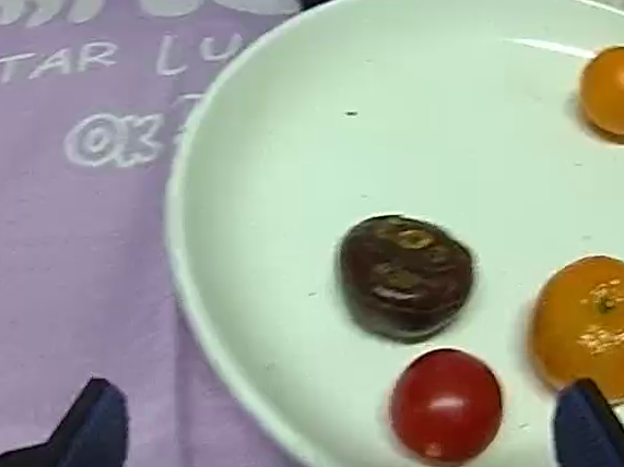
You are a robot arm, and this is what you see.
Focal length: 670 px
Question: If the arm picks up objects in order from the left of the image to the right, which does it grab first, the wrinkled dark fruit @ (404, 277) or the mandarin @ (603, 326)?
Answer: the wrinkled dark fruit

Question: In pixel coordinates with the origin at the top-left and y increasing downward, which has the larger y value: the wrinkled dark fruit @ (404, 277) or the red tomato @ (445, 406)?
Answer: the red tomato

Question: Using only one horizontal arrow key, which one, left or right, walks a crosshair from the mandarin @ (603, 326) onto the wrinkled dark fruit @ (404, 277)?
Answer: left

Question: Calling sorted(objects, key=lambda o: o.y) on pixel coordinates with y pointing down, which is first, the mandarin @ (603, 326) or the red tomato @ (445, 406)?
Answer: the mandarin

